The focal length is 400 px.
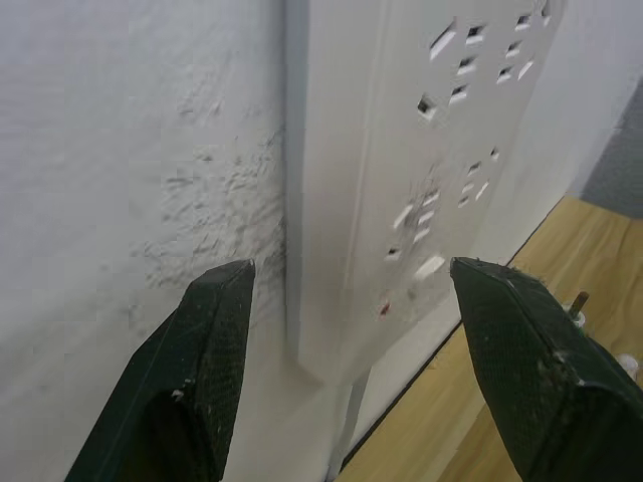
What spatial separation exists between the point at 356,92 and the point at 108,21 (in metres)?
0.05

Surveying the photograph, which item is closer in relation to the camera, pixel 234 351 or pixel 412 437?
pixel 234 351

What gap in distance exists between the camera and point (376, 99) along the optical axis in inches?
3.39

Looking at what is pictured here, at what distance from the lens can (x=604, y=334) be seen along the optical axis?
367 millimetres

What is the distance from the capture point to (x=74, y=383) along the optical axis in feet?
0.28

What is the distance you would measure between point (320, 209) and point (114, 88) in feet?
0.17

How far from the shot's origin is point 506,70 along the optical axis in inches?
4.62

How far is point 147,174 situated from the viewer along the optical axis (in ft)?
0.26

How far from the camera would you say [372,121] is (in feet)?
0.29

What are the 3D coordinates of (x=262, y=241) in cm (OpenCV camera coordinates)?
(-1.5, 0.1, 11.1)

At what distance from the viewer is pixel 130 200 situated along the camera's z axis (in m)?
0.08

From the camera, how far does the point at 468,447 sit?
0.29 meters

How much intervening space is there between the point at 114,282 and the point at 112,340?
15 mm

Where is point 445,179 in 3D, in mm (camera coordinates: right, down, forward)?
(40, -18, 122)

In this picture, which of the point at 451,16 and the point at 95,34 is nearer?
the point at 95,34

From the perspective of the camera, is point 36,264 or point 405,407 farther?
point 405,407

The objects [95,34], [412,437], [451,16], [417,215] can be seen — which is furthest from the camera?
[412,437]

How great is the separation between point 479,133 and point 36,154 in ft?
0.38

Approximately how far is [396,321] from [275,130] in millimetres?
91

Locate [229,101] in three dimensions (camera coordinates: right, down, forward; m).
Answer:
(-0.019, -0.029, 0.086)

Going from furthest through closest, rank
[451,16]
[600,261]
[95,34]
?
[600,261], [451,16], [95,34]

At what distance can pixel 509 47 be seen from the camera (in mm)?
112

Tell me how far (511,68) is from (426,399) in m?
0.27
